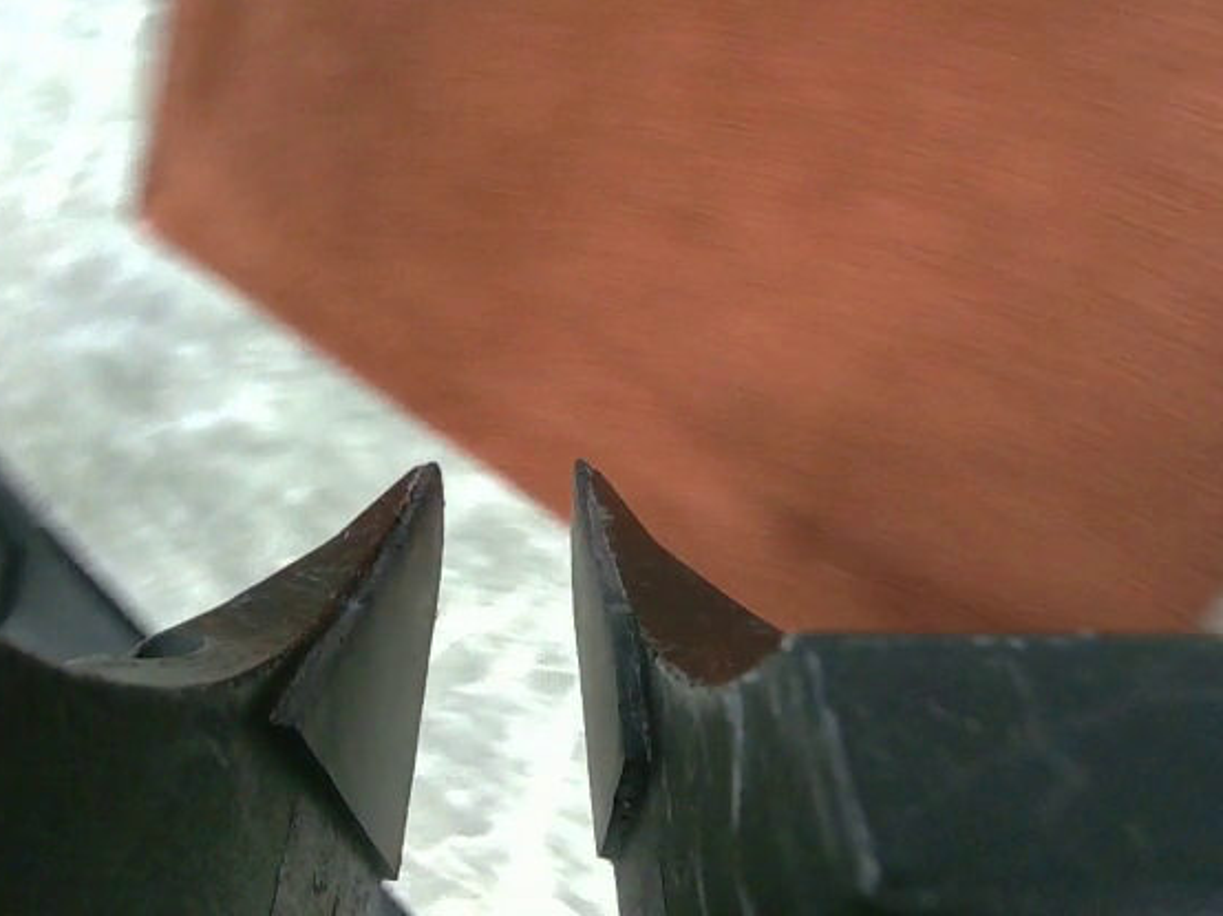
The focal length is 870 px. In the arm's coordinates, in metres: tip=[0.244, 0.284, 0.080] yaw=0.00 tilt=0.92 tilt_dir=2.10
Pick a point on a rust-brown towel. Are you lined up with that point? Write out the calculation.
Rust-brown towel: at (769, 186)
Spot straight below the gripper: (655, 439)
Offset right in the picture ≈ 0.026 m
Offset up in the picture ≈ 0.055 m
Picture right, in the arm's axes = (cos(yaw), sin(yaw)) = (cos(0.00), sin(0.00)) = (1.000, 0.000)
Picture up, in the arm's axes = (-sin(yaw), cos(yaw)) = (0.000, 1.000)
Move = offset right · picture right + offset up · picture up = 0.026 · (1.000, 0.000) + 0.055 · (0.000, 1.000) = (0.026, 0.055) m
New position = tip + move = (0.244, 0.284) + (0.026, 0.055) = (0.270, 0.339) m
Distance to move = √(0.026² + 0.055²) = 0.061 m
Lined up (within 0.02 m)? 0.061 ≥ 0.02, so no
